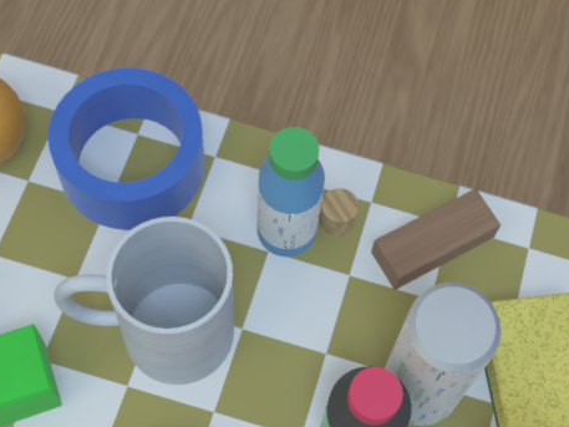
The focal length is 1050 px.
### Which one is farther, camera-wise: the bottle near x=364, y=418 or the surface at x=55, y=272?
surface at x=55, y=272

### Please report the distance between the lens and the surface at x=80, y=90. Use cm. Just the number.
73.1

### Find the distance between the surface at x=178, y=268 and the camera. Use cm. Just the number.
69.6

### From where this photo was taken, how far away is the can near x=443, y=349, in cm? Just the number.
57.4

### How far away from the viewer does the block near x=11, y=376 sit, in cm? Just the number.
65.1

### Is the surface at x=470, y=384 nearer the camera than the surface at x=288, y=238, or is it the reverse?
surface at x=470, y=384

